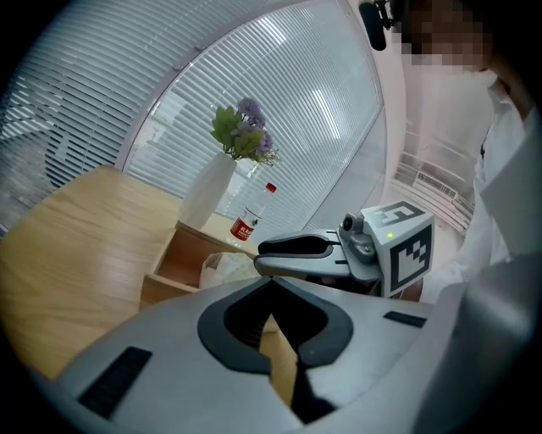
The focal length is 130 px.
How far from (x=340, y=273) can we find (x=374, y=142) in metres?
1.528

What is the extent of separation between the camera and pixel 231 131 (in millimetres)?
200

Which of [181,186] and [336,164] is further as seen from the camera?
[336,164]

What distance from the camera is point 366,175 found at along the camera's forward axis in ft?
3.902

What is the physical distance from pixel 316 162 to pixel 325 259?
729mm

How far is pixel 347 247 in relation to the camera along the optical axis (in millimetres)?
129

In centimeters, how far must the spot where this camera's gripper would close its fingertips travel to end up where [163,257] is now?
14.7

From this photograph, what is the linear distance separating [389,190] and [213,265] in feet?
10.270

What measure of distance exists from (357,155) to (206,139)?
3.669 feet

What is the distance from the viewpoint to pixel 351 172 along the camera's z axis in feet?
3.161

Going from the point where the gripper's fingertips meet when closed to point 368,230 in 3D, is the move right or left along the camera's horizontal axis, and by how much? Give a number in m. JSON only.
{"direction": "right", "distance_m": 0.097}

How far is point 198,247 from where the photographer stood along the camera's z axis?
7.54 inches

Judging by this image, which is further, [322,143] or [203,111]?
[322,143]

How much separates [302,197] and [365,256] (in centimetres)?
73.3

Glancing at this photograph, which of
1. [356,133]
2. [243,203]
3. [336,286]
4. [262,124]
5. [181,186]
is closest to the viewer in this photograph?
[336,286]

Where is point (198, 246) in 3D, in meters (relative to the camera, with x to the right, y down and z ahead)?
(-0.119, 0.051, 0.191)

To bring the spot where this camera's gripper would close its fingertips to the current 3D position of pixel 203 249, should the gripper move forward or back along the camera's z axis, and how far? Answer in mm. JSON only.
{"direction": "forward", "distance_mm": 87}

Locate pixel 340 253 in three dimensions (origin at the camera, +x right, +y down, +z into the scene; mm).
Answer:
(77, 42, 129)

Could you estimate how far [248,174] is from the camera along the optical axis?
21.33 inches

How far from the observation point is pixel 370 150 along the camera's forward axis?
988 mm

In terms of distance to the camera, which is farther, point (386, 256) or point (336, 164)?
point (336, 164)

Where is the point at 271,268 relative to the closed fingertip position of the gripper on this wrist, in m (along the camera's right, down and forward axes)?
(-0.008, 0.002, 0.019)

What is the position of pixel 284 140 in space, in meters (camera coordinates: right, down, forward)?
(0.060, -0.350, 0.542)

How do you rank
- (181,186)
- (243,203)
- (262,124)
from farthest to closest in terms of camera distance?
1. (243,203)
2. (181,186)
3. (262,124)

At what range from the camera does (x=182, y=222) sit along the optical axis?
0.169m

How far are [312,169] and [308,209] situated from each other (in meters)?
0.296

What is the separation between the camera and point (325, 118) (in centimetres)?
57.9
